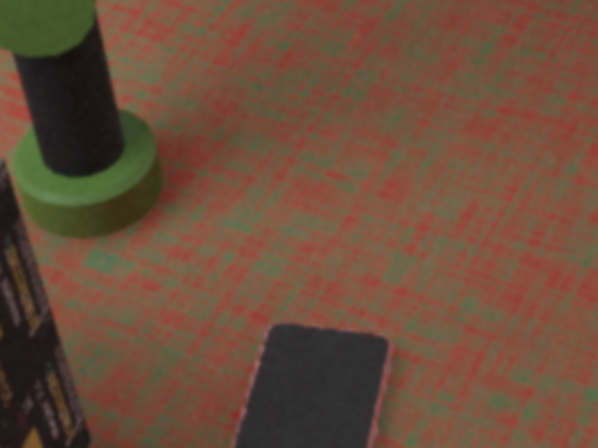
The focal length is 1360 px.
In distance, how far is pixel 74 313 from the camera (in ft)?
2.42

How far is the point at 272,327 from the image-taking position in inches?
28.05

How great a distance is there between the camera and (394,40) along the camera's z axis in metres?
0.89

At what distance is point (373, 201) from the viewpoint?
78.4 centimetres
